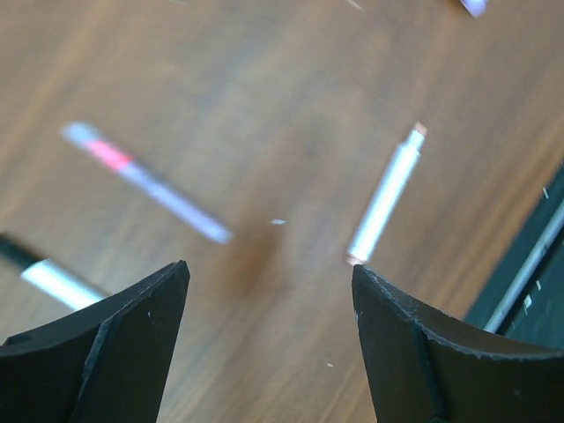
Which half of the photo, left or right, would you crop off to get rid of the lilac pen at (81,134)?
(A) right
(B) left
B
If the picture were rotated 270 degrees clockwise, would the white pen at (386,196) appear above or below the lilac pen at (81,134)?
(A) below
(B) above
B
